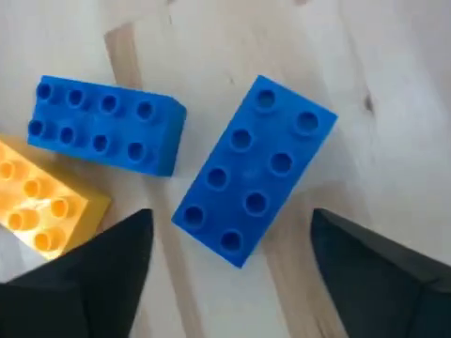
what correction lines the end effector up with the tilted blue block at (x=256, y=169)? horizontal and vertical right 6 mm, up 22 mm
